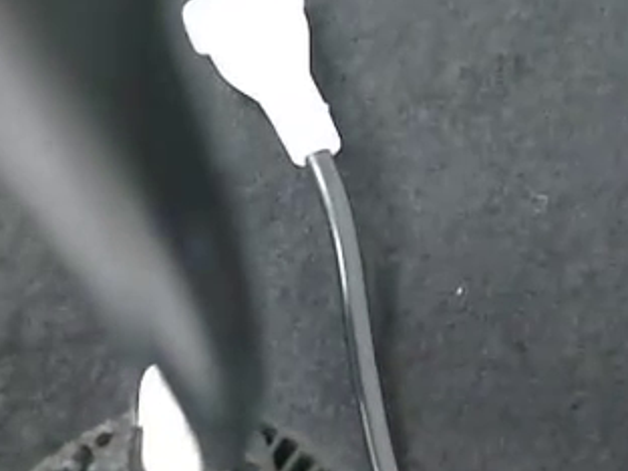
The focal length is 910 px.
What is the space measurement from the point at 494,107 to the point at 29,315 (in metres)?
0.10

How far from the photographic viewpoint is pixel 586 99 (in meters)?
0.18

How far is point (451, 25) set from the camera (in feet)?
0.61

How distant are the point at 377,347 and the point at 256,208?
3.6 centimetres

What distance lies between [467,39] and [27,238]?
9.6 cm

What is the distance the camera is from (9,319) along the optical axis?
178 millimetres

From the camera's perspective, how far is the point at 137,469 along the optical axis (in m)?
0.11

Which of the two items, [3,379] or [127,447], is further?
[3,379]

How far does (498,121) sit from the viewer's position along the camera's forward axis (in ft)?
0.60

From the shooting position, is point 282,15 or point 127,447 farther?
point 282,15

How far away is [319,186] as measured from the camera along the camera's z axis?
0.18 metres

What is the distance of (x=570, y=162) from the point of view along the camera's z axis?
0.18 m

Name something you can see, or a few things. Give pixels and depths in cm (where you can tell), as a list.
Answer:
- blurred dark cord (45, 121)
- loose two-prong plug (256, 31): 18.3 cm

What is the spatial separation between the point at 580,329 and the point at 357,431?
0.05 metres

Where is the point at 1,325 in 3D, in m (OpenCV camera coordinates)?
(-0.063, 0.018, 0.178)

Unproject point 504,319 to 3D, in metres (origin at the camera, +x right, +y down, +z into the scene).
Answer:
(0.036, 0.016, 0.178)

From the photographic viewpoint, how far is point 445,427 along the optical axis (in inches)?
6.90
